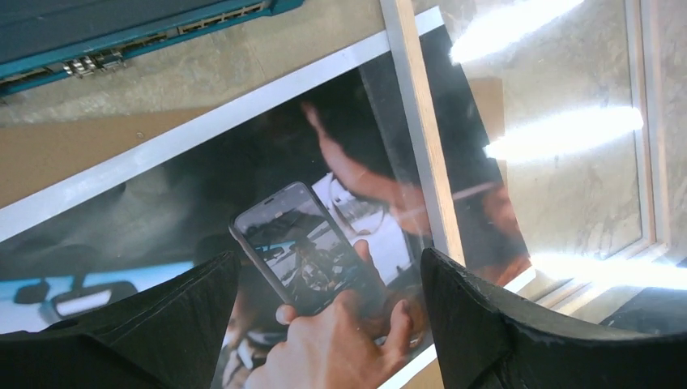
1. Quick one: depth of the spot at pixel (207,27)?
23.6 cm
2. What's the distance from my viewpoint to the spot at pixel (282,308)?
28.3 cm
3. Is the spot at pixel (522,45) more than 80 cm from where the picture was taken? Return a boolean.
false
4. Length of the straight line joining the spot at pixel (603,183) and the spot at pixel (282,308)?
40.3 cm
